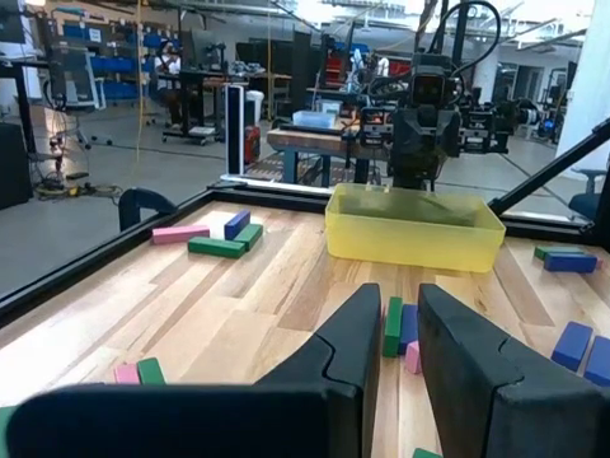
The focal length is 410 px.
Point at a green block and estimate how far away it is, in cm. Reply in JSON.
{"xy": [202, 246], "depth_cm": 55.8}
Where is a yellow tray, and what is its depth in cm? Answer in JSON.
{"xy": [392, 224], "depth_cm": 55.7}
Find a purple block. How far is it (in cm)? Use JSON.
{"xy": [572, 344], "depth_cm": 40.9}
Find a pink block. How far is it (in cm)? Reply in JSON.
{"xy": [174, 234], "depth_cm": 58.0}
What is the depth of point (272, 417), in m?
0.035
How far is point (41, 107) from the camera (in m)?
3.855
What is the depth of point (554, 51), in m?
3.875
